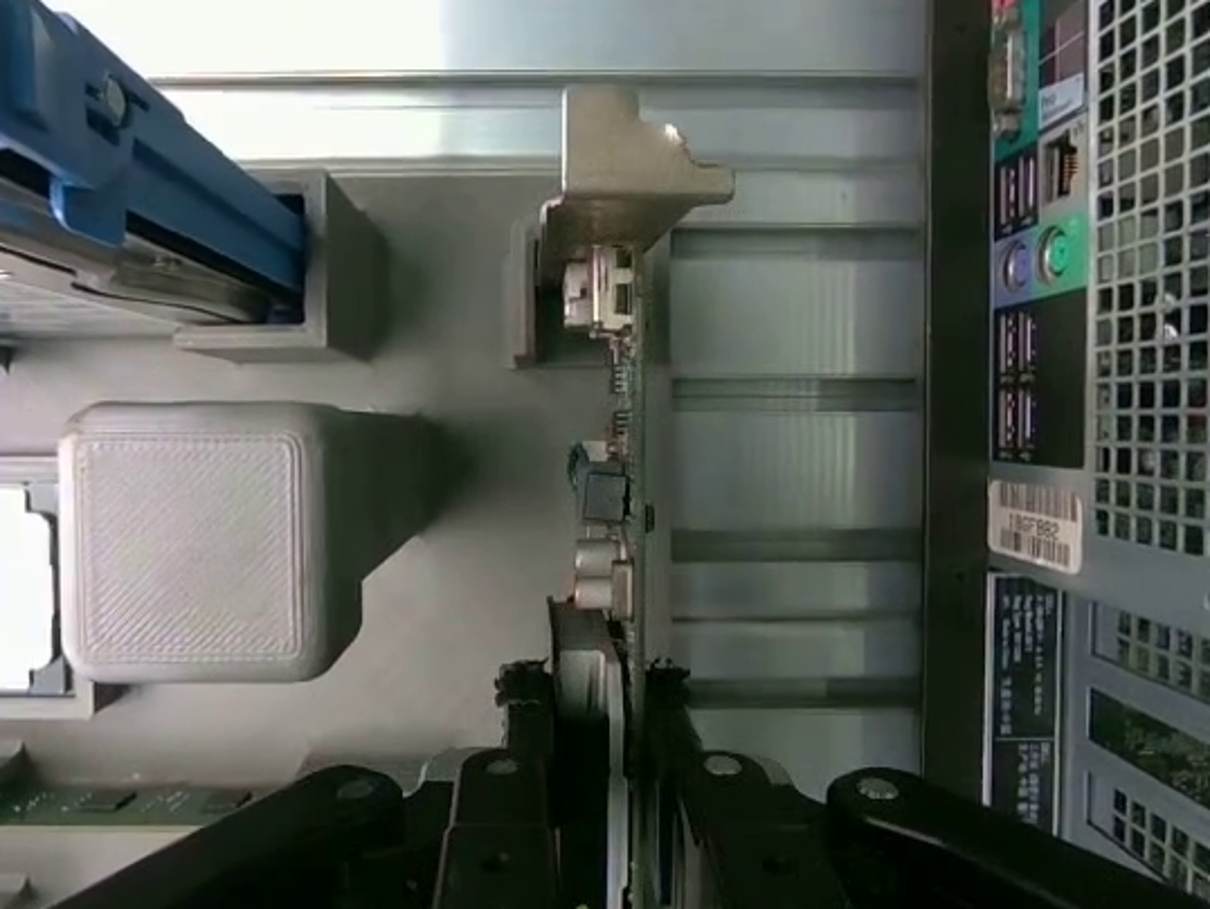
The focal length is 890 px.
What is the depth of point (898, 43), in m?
0.229
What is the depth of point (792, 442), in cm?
23.3
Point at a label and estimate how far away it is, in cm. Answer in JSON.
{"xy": [1033, 525], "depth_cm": 19.7}
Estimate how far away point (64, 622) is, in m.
0.090
